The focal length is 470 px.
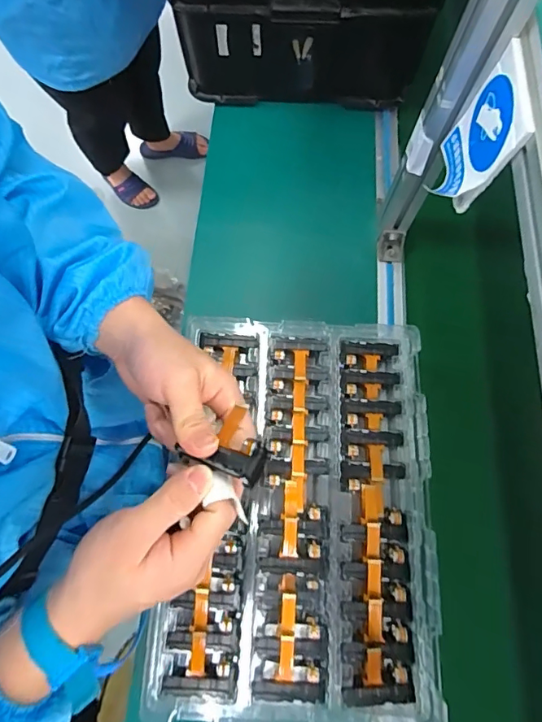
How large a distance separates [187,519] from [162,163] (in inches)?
65.00

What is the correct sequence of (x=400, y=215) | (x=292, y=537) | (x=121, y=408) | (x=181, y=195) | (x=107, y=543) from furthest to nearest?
1. (x=181, y=195)
2. (x=400, y=215)
3. (x=292, y=537)
4. (x=121, y=408)
5. (x=107, y=543)

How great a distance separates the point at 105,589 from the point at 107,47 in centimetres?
104.5

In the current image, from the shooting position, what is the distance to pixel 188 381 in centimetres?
35.6

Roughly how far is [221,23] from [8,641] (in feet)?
2.595

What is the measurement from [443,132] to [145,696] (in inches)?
25.46

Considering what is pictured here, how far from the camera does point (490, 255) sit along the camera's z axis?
2.489 ft

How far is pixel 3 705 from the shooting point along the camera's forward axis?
344mm

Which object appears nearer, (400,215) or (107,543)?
(107,543)

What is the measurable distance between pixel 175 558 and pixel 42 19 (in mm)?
980

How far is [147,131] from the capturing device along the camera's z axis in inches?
63.83

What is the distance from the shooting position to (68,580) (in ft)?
1.112

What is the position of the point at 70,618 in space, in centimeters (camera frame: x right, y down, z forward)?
(-13.2, 16.2, 34.3)

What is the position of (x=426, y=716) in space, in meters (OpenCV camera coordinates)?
(0.142, 0.314, 0.495)

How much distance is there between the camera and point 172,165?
171.8 centimetres

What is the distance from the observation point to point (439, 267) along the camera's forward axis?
809 millimetres

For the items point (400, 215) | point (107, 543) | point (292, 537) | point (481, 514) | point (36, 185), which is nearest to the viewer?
point (107, 543)

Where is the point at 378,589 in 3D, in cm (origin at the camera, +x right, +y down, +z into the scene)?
(10.5, 21.4, 50.8)

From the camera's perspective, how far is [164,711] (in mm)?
497

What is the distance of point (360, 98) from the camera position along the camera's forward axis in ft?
2.619

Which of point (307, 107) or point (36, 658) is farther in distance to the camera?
point (307, 107)

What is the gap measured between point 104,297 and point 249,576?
1.030 ft

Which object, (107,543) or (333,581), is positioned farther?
(333,581)
